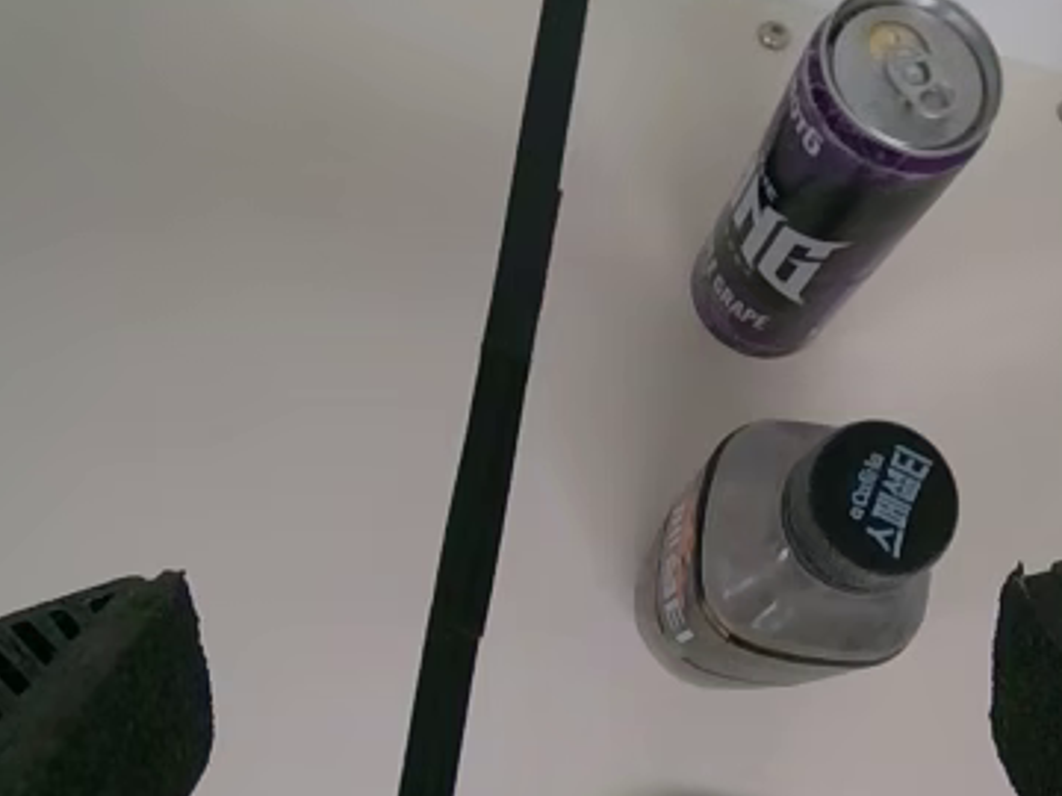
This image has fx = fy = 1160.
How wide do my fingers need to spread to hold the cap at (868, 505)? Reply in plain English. Something like 41 millimeters.
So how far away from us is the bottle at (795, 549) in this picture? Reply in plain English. 279 millimeters or so.
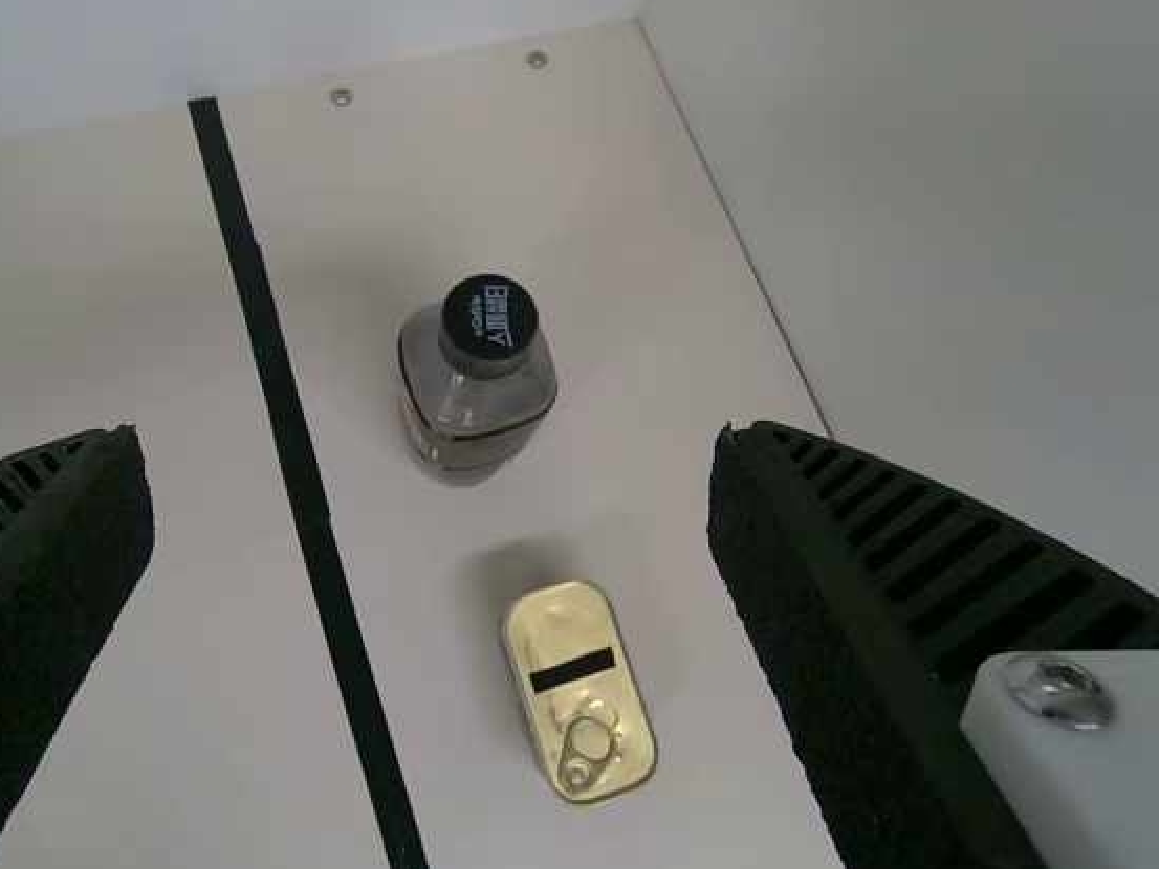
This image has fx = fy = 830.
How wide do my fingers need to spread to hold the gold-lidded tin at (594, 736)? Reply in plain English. Something like 55 millimeters.
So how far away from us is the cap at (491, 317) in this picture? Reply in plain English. 326 millimeters or so.
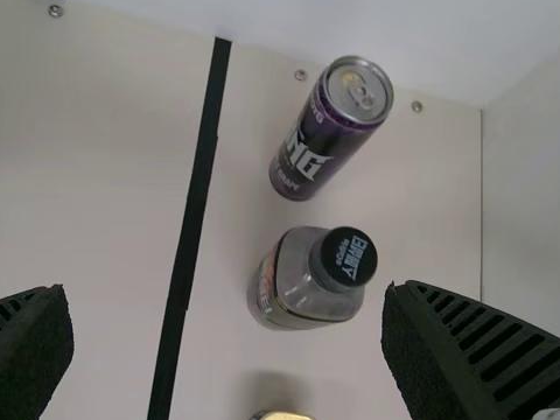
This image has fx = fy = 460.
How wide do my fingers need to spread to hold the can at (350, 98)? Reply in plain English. Something like 51 millimeters.
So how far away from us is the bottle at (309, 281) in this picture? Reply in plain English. 299 millimeters or so.
